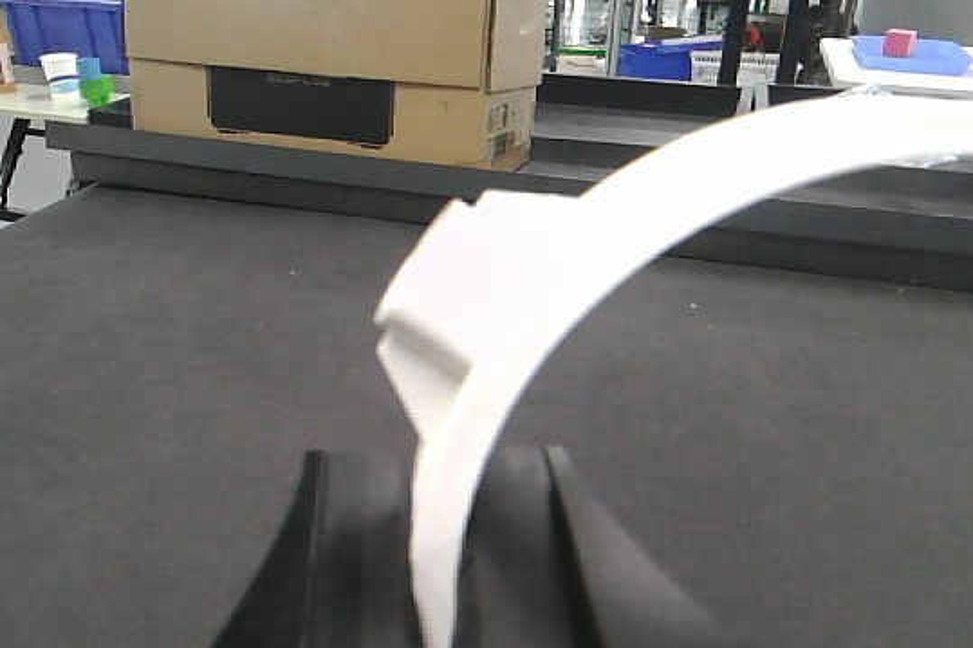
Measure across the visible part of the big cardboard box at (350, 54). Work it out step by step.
Physical size: about 50.9 cm
Opposite edges: (126, 38), (540, 69)
Apparent size = sqrt((540 - 126)^2 + (69 - 38)^2) = 415 px
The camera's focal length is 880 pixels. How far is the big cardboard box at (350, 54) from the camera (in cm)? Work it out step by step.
Depth = focal length * physical size / apparent size = 880 * 50.9 / 415 = 107.9 cm
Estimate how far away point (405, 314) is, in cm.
10.7
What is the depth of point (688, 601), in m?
0.081
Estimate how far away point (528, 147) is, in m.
1.167
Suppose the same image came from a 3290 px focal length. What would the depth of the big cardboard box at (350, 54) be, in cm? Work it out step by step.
Depth = focal length * physical size / apparent size = 3290 * 50.9 / 415 = 403.5 cm
